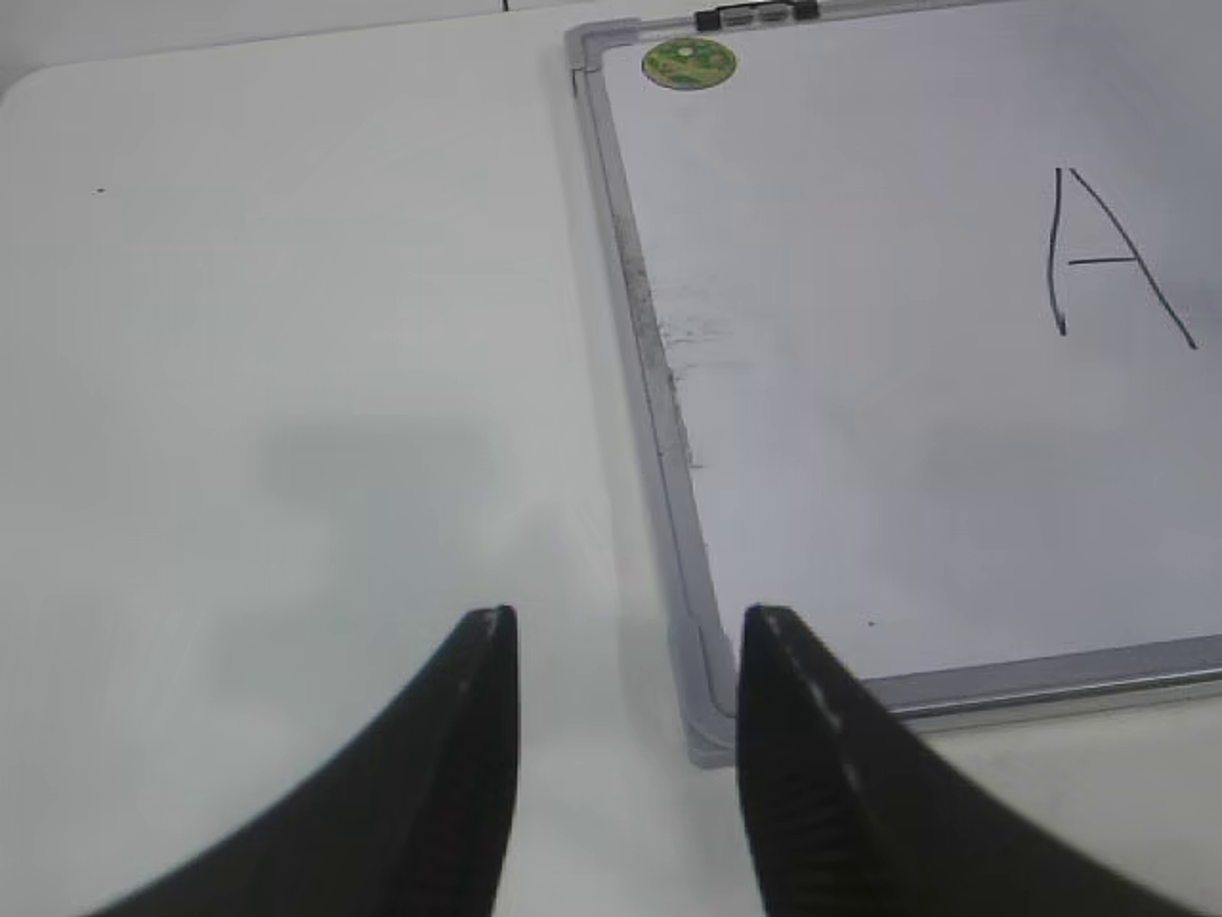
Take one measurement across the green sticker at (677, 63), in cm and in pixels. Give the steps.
Real size ≈ 5.6 cm
Opposite edges: (642, 63), (736, 63)
Apparent size = 736 - 642 = 94 px
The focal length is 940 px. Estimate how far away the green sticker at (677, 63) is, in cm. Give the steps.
Depth = focal length × real size / apparent size = 940 × 5.6 / 94 = 56.0 cm
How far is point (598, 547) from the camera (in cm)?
35.9
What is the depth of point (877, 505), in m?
0.359
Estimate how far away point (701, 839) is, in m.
0.289
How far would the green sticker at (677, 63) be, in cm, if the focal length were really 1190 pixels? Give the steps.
Depth = focal length × real size / apparent size = 1190 × 5.6 / 94 = 70.9 cm
